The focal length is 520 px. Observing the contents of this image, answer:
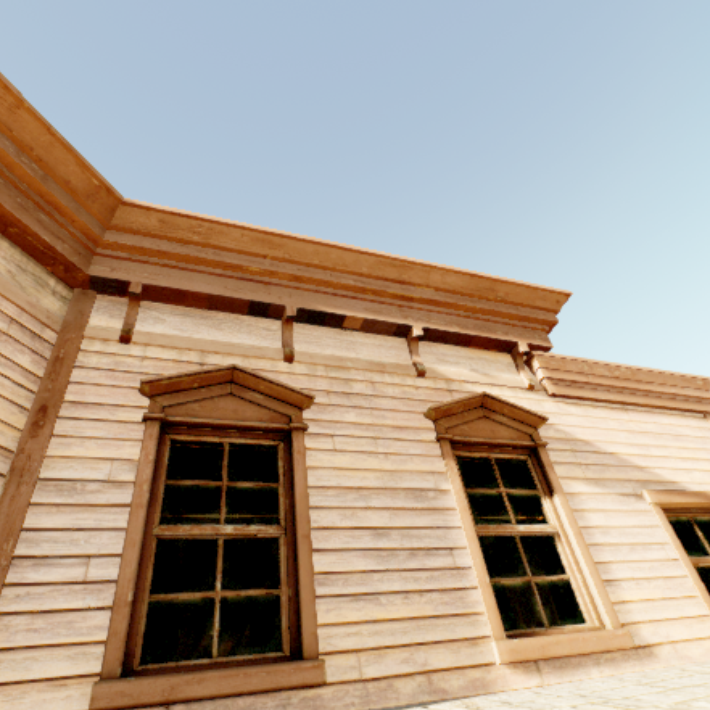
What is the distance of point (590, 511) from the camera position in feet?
16.3

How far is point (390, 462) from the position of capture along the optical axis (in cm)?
458

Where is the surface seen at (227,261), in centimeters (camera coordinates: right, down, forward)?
(-122, -92, 503)

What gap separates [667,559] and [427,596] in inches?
103

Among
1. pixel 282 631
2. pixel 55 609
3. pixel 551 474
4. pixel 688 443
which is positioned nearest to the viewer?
pixel 55 609

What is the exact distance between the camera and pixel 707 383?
6958 millimetres

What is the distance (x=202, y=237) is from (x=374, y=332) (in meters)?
2.00

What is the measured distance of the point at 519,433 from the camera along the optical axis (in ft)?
17.5

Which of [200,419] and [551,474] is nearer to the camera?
[200,419]

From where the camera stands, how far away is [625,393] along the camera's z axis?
20.8 ft

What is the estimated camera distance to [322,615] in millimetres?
3603

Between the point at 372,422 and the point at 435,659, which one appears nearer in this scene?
the point at 435,659

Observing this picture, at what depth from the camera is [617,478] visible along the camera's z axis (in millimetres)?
5387

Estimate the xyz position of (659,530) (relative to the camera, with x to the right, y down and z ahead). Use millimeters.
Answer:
(3031, 1729, 5105)

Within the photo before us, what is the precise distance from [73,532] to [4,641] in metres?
0.62

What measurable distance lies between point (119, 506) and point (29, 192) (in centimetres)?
261

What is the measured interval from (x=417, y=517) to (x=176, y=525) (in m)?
1.85

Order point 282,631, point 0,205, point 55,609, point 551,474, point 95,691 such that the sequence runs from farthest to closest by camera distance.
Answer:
1. point 551,474
2. point 0,205
3. point 282,631
4. point 55,609
5. point 95,691

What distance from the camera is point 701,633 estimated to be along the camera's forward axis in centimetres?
448

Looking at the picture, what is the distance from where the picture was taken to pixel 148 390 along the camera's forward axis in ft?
13.7

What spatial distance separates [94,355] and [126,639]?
2.16 m

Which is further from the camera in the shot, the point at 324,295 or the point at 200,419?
the point at 324,295

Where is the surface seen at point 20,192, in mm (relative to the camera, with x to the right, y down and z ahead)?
(-2661, -1310, 4173)
